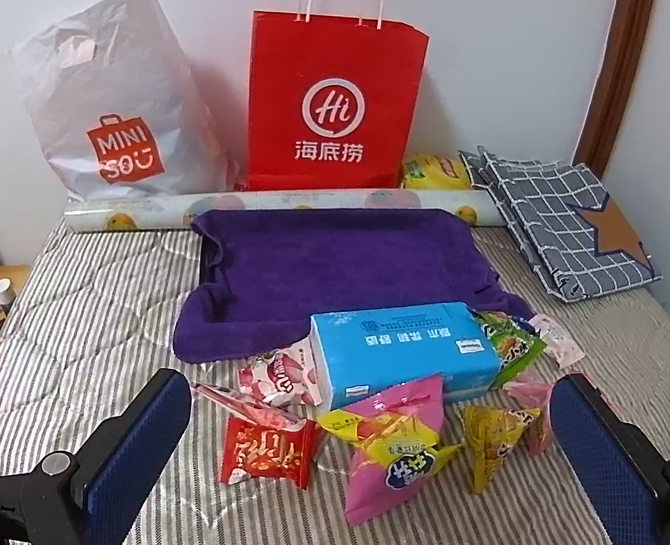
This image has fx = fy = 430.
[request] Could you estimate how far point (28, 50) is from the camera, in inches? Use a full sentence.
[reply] Point (28, 50) appears at a camera distance of 14.3 inches.
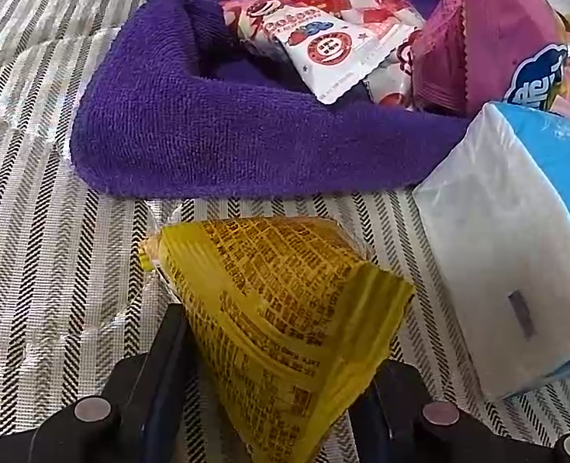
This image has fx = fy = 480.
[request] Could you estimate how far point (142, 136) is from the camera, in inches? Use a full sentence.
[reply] Point (142, 136) appears at a camera distance of 5.3 inches.
